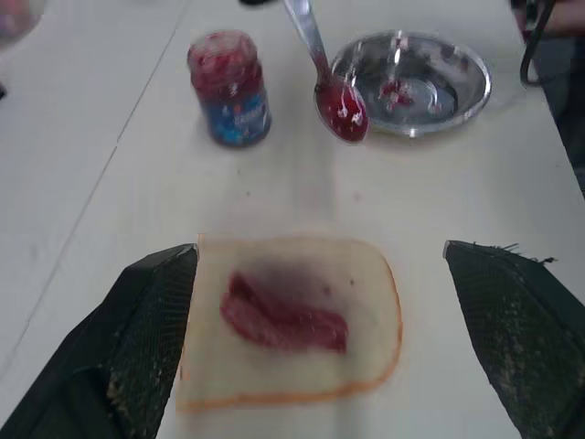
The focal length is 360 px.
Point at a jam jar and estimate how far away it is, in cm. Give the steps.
Position in the image: (228, 89)
Opposite edges: (214, 32), (245, 145)
Apparent size = sqrt((245 - 214)^2 + (145 - 32)^2) = 117 px
Physical size ≈ 9.1 cm
Distance = focal length * physical size / apparent size = 360 * 9.1 / 117 = 28.0 cm
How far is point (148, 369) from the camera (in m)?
0.068
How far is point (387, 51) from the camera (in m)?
0.348
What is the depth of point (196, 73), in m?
0.268
